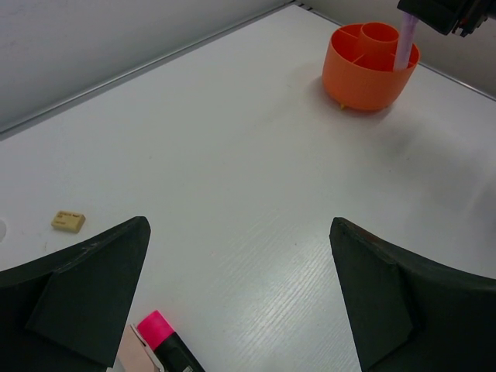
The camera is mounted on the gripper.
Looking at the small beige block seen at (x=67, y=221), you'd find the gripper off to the right in this shot.
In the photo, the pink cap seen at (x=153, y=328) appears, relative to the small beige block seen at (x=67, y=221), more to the right.
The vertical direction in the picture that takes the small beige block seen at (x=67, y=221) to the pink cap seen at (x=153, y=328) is down.
